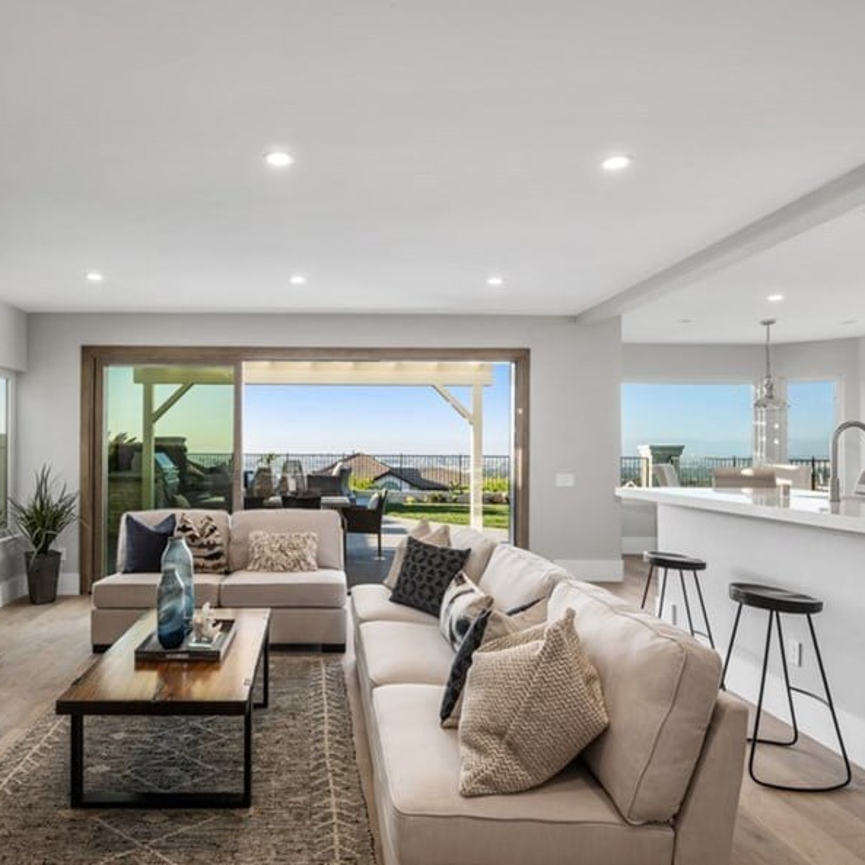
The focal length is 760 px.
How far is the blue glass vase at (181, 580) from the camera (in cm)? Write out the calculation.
Opposite edges: (184, 536), (181, 619)
True size ≈ 37.9 cm
Size in the image = √((184 − 181)² + (619 − 536)²) = 83 px
Distance from the camera = focal length × true size ÷ size in the image = 760 × 37.9 ÷ 83 = 347.0 cm
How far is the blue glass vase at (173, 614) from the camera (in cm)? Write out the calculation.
Opposite edges: (177, 570), (174, 649)
True size ≈ 35.4 cm
Size in the image = √((177 − 174)² + (649 − 570)²) = 79 px
Distance from the camera = focal length × true size ÷ size in the image = 760 × 35.4 ÷ 79 = 340.6 cm
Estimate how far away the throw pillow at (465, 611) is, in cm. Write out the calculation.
Opposite edges: (479, 586), (440, 632)
True size ≈ 25.4 cm
Size in the image = √((479 − 440)² + (632 − 586)²) = 60 px
Distance from the camera = focal length × true size ÷ size in the image = 760 × 25.4 ÷ 60 = 321.7 cm
